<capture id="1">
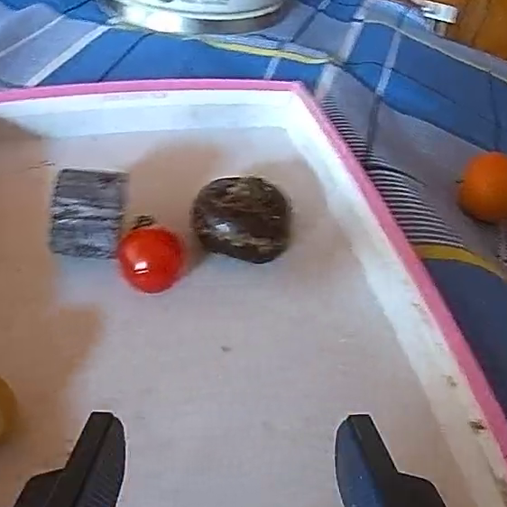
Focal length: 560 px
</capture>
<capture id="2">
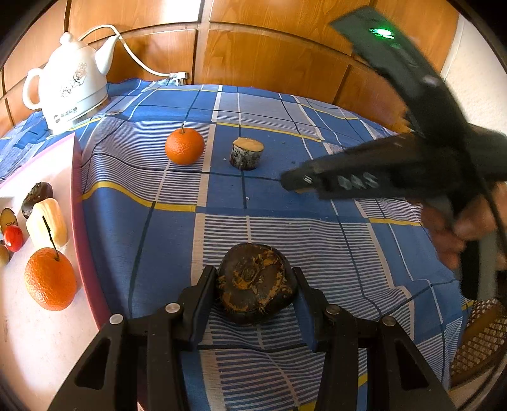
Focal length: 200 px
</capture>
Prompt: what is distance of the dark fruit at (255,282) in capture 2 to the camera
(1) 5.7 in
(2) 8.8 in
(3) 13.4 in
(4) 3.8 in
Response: (4) 3.8 in

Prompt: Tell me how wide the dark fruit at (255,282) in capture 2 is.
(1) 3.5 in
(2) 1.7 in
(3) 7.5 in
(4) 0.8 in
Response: (2) 1.7 in

